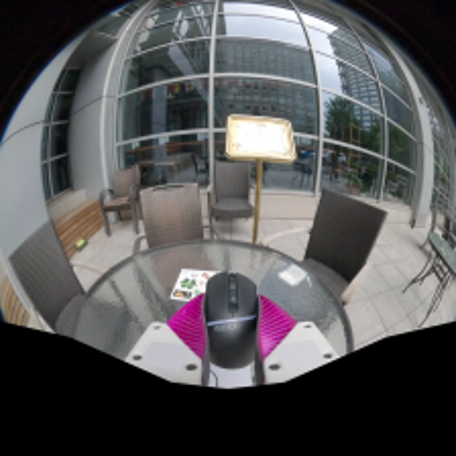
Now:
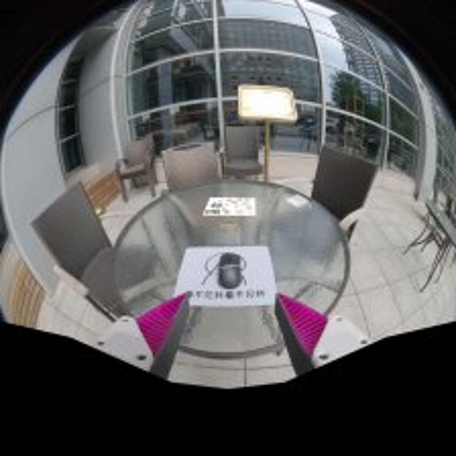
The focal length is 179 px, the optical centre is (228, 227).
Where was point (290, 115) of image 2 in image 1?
[287, 153]
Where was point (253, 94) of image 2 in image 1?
[245, 127]
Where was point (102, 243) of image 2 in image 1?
[75, 290]
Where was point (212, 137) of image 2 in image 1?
[203, 170]
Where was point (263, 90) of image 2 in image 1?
[257, 122]
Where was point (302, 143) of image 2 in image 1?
[295, 177]
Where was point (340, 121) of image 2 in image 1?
[335, 151]
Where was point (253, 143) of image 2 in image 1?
[244, 180]
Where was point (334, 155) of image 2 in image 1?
[336, 200]
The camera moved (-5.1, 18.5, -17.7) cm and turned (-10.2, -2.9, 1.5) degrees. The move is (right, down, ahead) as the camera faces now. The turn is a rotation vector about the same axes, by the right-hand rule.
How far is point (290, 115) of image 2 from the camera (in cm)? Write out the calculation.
Match in image 1: (287, 153)
Lens distortion: too large to triangulate
Estimated depth ≈ 104.6 cm
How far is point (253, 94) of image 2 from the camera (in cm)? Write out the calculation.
Match in image 1: (245, 127)
Lens distortion: too large to triangulate
Estimated depth ≈ 104.8 cm
